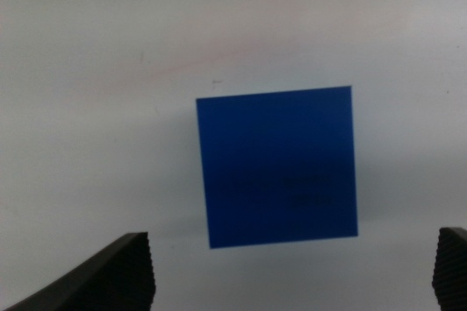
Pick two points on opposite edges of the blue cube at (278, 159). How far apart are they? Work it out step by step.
Physical size ≈ 5.0 cm
Opposite edges: (273, 93), (286, 242)
Size in the image = √((286 - 273)² + (242 - 93)²) = 150 px
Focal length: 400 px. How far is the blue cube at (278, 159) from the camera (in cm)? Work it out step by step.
Distance from the camera = focal length · physical size / size in the image = 400 · 5.0 / 150 = 13.3 cm
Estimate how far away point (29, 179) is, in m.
0.173
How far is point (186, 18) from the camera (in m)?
0.167
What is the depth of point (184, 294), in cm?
18.0
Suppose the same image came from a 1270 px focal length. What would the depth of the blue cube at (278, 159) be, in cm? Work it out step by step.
Distance from the camera = focal length · physical size / size in the image = 1270 · 5.0 / 150 = 42.3 cm
